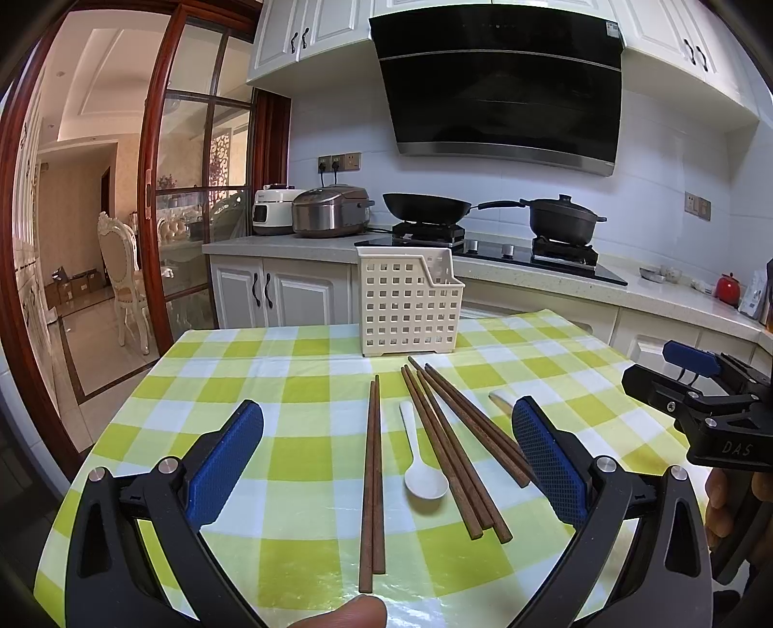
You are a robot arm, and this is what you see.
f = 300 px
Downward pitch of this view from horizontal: 20°
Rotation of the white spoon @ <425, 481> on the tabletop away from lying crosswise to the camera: 78°
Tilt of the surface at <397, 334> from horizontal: 89°
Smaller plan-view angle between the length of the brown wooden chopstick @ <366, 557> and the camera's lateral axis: 90°
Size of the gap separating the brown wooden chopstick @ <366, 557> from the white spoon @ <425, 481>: 1.0 inches
